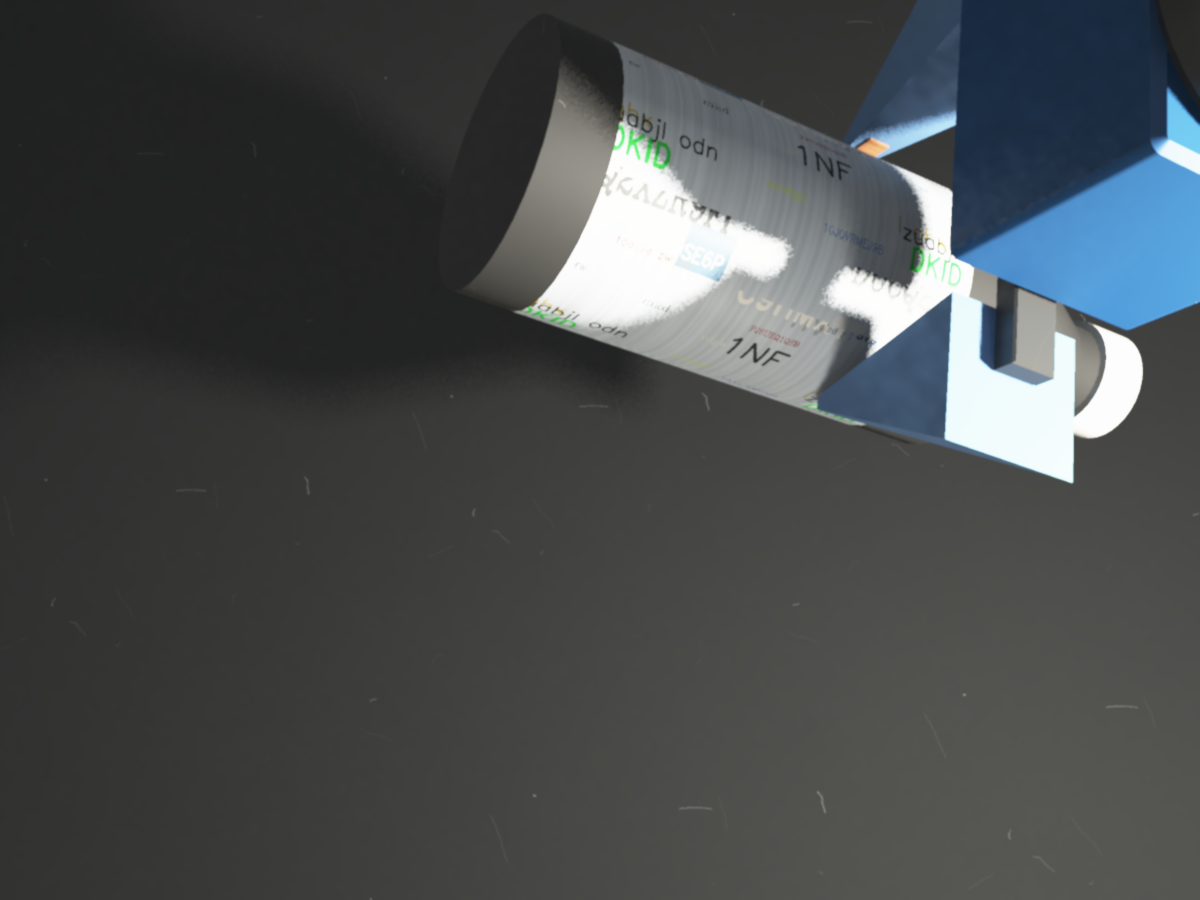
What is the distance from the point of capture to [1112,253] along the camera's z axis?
247 mm

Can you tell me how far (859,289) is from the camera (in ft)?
1.001

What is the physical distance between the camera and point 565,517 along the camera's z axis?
0.596 m

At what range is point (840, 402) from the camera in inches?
12.18

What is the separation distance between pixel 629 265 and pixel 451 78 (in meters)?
0.436

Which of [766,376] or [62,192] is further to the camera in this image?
[62,192]

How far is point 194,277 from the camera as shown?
2.110 feet

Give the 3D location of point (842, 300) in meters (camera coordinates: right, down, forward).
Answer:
(0.055, -0.034, 0.305)

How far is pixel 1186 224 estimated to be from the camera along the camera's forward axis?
0.234 m

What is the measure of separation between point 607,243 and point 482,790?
1.071ft

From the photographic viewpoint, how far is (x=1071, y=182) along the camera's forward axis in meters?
0.230

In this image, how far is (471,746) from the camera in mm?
557

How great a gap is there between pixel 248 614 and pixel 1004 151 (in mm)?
419

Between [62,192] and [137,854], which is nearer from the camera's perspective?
[137,854]

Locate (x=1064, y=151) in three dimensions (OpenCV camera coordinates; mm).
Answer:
(81, -52, 234)

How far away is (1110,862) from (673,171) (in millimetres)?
389

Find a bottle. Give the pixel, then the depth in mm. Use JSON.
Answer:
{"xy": [709, 229], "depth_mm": 289}

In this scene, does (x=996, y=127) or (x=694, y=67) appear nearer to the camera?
(x=996, y=127)
